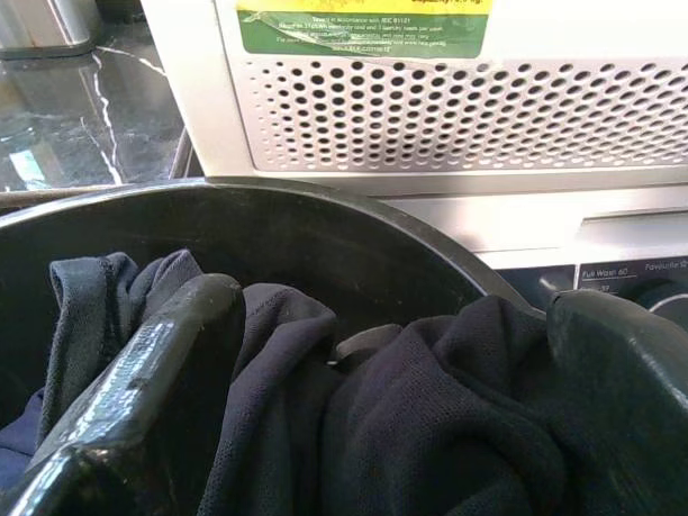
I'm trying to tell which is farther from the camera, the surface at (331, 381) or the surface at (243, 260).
The surface at (243, 260)
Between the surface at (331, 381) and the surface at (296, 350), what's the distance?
0.6 inches
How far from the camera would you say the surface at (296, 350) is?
5.6 inches
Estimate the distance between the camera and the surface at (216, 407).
3.1 inches
